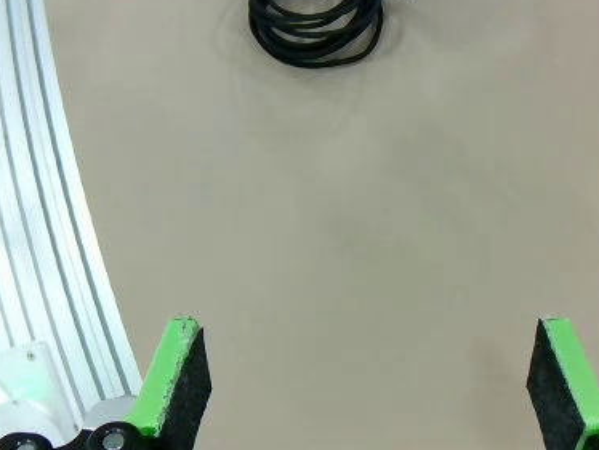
[INFO] deeper object, pixel (37, 205) vs pixel (418, 394): pixel (37, 205)
[INFO] pixel (21, 74) or pixel (353, 309) farther away: pixel (21, 74)
[INFO] farther object (pixel (268, 308) | pixel (64, 176)): pixel (64, 176)
